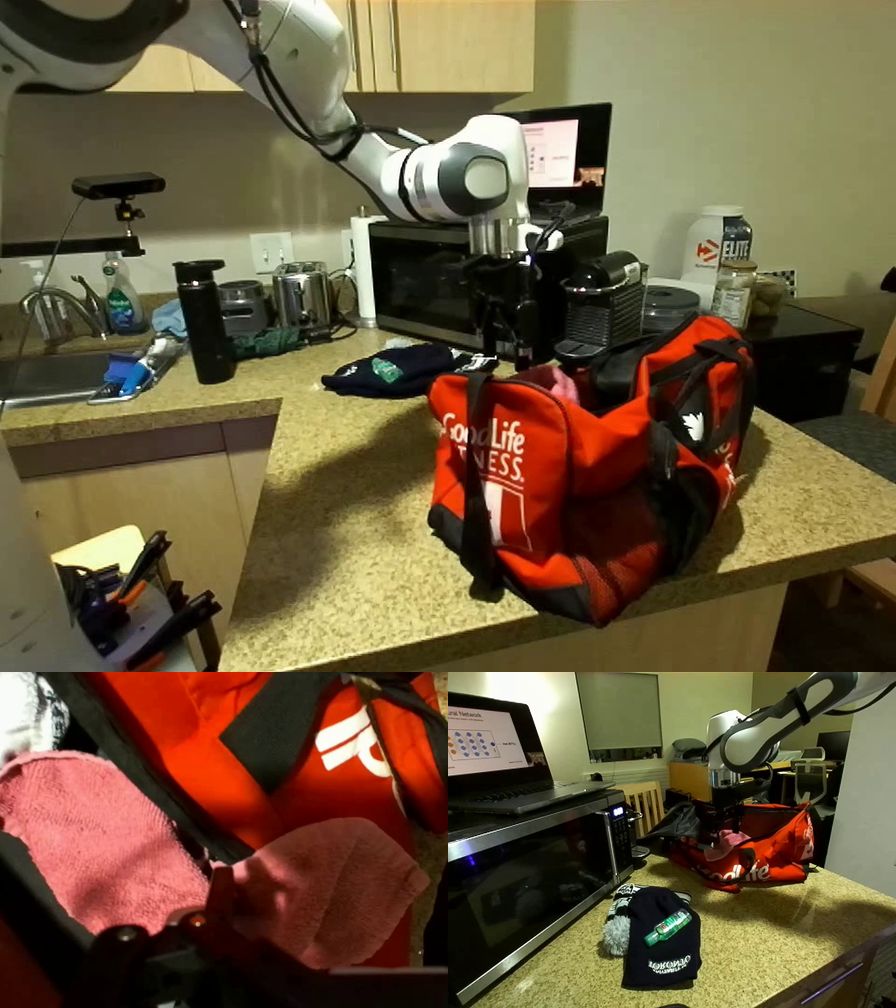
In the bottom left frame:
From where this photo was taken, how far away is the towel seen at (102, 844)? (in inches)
That's 9.1 in.
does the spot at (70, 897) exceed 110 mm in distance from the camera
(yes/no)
Yes.
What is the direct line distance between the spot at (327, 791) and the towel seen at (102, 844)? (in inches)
Around 5.0 in.
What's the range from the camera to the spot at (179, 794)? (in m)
It's roughly 0.172 m from the lens.
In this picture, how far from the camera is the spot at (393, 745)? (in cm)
Its depth is about 24.0 cm.
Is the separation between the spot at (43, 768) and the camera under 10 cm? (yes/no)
No.
